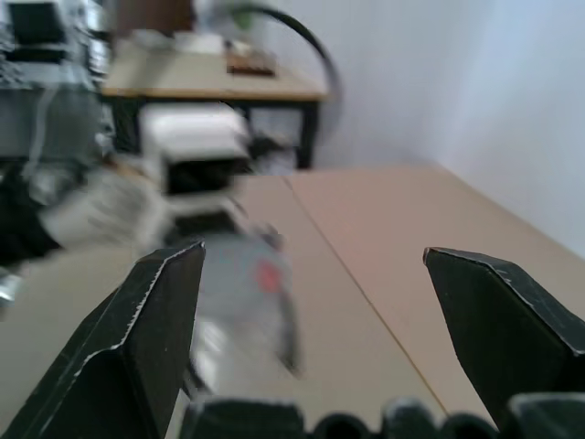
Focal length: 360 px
How much farther from the viewer is point [504, 296] than point [536, 412], in millimeters? A rough figure will do. Answer in JSON.
Answer: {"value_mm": 21}
How much farther away does point [232, 156] sit than point [153, 308], in millimeters? A rough figure will do. Answer in JSON.
Answer: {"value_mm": 102}
Depth comparison between point [217, 117] and point [181, 273]: which is farther? Answer in JSON.
Answer: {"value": "point [217, 117]"}
Distance, point [232, 156] to point [536, 412], in millimeters? A rough figure will do. Answer in JSON.
Answer: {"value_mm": 145}
Taking depth into account, what's the distance between point [504, 296] and point [217, 117], in millimeters? A rough figure will do. Answer in JSON.
Answer: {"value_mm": 140}
What's the depth of point [218, 123] in this frame, in millimeters? A rough figure will do. Answer in JSON.
Answer: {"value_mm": 169}
Say how far point [218, 123] is from point [153, 308]. (in millimeters) A rough figure will do. Answer in JSON.
Answer: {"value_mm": 119}
